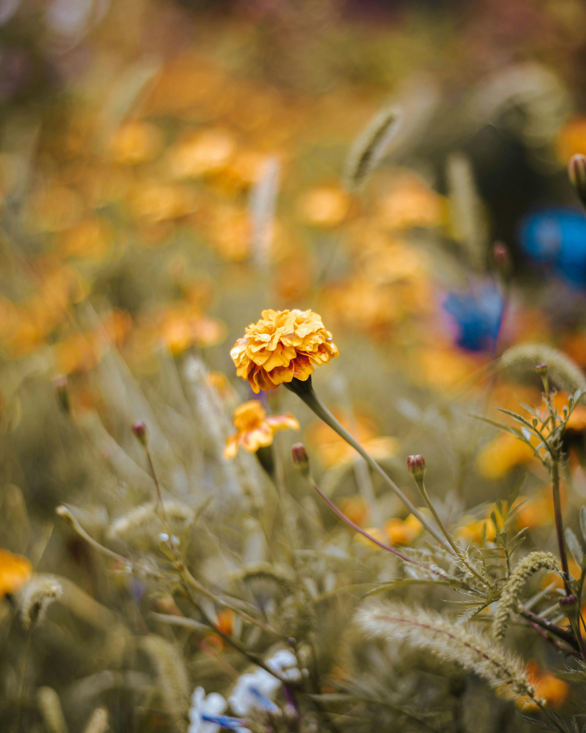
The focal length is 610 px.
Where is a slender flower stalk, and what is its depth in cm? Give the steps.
Location: (344, 434)
Endpoints: (293, 378), (447, 545)
Apparent span = sqrt((447 - 293)^2 + (545 - 378)^2) = 227 px
Physical span ≈ 9.5 cm
Depth = focal length * physical span / apparent span = 610 * 9.5 / 227 = 25.5 cm
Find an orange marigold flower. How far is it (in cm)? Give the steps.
Location: (282, 348)
Endpoints: (236, 365), (329, 331)
Apparent span = sqrt((329 - 236)^2 + (365 - 331)^2) = 99 px
Physical span ≈ 4.0 cm
Depth = focal length * physical span / apparent span = 610 * 4.0 / 99 = 24.6 cm
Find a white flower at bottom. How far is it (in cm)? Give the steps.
Location: (254, 693)
Endpoints: (231, 706), (279, 679)
Apparent span = sqrt((279 - 231)^2 + (706 - 679)^2) = 55 px
Physical span ≈ 2.7 cm
Depth = focal length * physical span / apparent span = 610 * 2.7 / 55 = 29.9 cm
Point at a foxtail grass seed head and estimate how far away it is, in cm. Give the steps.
Location: (447, 644)
Endpoints: (363, 609), (532, 688)
Apparent span = sqrt((532 - 363)^2 + (688 - 609)^2) = 187 px
Physical span ≈ 7.1 cm
Depth = focal length * physical span / apparent span = 610 * 7.1 / 187 = 23.2 cm
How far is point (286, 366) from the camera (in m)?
0.238
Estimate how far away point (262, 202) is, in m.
0.428
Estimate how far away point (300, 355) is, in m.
0.244
